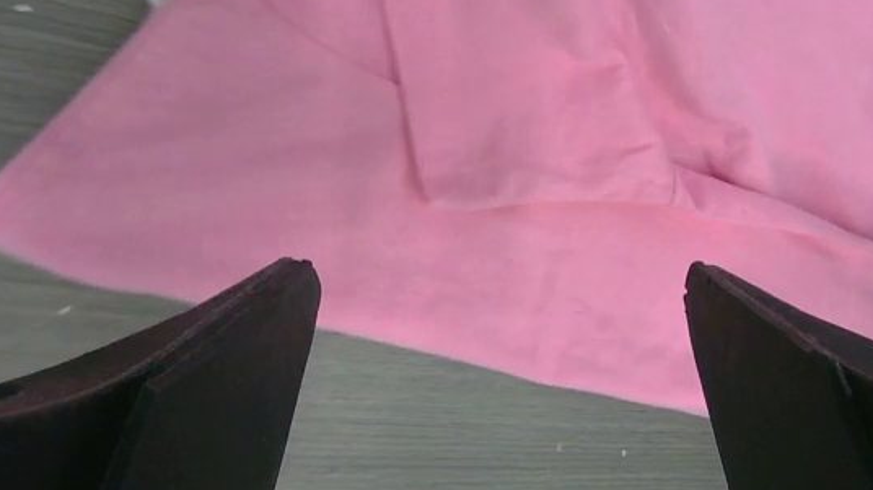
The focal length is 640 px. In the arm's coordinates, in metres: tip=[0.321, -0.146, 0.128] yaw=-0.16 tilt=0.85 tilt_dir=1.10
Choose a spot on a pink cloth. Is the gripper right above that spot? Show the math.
Pink cloth: pixel (504, 62)
Where the gripper would land: (408, 221)
Gap right in the picture ≈ 0.036 m
Gap up in the picture ≈ 0.063 m
Picture right, in the arm's axes = (cos(yaw), sin(yaw)) = (cos(-0.16), sin(-0.16)) = (0.987, -0.159)
Picture up, in the arm's axes = (-sin(yaw), cos(yaw)) = (0.159, 0.987)
Move = gap right * picture right + gap up * picture up = 0.036 * (0.987, -0.159) + 0.063 * (0.159, 0.987) = (0.046, 0.056) m
New position = tip + move = (0.321, -0.146) + (0.046, 0.056) = (0.367, -0.090) m
Distance to move = sqrt(0.046^2 + 0.056^2) = 0.072 m
Lined up (within 0.02 m)? 0.072 >= 0.02, so no
